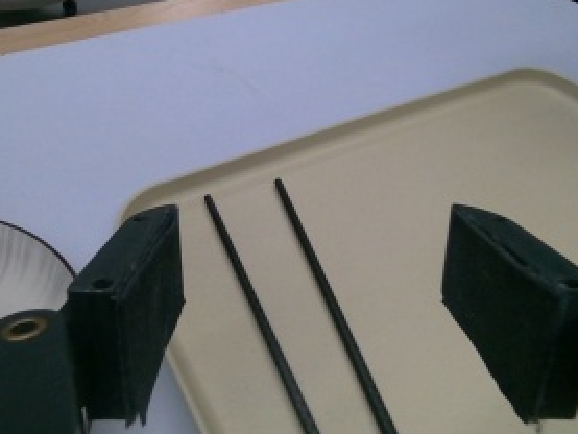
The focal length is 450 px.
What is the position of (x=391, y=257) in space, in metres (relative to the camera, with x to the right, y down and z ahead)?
(0.055, 0.022, 0.250)

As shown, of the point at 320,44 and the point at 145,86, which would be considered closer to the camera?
the point at 145,86

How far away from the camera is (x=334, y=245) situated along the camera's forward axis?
0.827 feet

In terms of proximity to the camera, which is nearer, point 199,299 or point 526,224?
point 199,299

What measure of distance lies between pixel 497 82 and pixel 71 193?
0.335 meters

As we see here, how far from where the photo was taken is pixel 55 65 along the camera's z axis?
0.351 meters

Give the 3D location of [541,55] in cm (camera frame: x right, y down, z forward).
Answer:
(23.8, -15.3, 43.5)

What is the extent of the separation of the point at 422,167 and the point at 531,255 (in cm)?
23.2

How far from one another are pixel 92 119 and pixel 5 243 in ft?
0.432

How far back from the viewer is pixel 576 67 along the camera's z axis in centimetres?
42.5

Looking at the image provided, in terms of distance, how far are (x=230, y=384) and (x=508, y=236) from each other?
143mm

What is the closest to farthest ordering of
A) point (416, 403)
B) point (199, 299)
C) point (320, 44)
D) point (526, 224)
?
point (416, 403)
point (199, 299)
point (526, 224)
point (320, 44)

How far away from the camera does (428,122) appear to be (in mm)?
341

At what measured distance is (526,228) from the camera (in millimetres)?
276

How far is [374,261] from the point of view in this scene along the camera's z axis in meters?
0.248

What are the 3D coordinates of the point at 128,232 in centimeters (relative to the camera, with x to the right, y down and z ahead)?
(-3.2, 0.3, 8.8)

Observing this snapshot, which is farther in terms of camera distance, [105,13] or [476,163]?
[105,13]

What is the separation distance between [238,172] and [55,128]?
133 mm

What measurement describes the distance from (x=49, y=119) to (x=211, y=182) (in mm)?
132

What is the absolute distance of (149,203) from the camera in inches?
10.00

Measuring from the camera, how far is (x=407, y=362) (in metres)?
0.210

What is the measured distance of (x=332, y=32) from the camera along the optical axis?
16.93 inches

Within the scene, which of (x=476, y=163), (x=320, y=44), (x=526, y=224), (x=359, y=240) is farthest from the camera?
(x=320, y=44)
